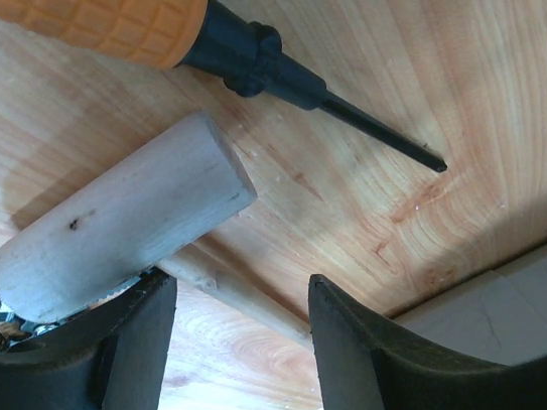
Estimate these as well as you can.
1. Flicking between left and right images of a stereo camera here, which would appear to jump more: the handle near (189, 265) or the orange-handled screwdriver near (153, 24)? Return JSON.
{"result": "the orange-handled screwdriver"}
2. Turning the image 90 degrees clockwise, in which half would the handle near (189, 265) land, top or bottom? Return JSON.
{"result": "top"}
